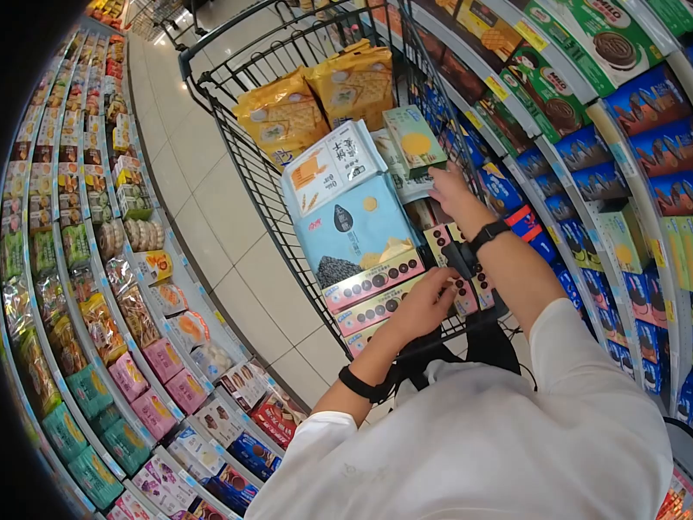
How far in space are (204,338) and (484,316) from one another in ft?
5.172

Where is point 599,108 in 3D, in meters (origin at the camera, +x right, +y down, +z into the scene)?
(0.469, -0.315, 0.272)

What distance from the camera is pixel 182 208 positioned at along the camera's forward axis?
1.569 m

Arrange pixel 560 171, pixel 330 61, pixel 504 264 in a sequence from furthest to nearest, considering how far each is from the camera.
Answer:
pixel 560 171
pixel 330 61
pixel 504 264

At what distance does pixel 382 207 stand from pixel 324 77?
0.314m

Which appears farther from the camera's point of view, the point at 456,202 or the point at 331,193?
the point at 331,193

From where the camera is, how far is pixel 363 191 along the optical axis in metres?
0.567

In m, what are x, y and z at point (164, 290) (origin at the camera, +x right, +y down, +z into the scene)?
(-1.164, 0.175, 1.386)

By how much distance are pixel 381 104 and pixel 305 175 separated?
266 millimetres

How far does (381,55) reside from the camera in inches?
17.54

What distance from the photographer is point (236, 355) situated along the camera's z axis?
147.6 cm

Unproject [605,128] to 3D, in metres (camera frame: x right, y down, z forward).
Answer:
(0.493, -0.280, 0.286)

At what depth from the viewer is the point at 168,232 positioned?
1511mm

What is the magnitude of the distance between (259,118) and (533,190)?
91.1cm

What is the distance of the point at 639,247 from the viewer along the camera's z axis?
1.274 ft

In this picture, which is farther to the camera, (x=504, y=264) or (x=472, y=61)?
(x=472, y=61)

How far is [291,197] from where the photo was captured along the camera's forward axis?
654 millimetres

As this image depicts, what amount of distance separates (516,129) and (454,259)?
2.062ft

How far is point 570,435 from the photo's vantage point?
0.118 m

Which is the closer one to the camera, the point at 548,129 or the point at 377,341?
the point at 377,341

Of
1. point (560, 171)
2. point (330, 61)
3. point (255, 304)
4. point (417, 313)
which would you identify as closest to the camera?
point (417, 313)

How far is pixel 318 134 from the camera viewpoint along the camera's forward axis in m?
0.629

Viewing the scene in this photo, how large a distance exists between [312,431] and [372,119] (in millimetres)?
706
